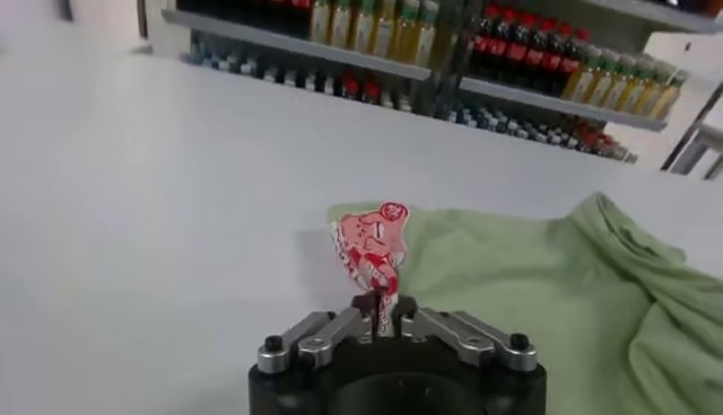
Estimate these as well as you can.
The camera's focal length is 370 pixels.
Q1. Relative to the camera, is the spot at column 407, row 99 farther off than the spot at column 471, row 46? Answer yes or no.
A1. Yes.

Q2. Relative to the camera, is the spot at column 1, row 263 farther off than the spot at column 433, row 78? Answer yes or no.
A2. No.

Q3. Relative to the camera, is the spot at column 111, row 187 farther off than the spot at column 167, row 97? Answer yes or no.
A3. No.

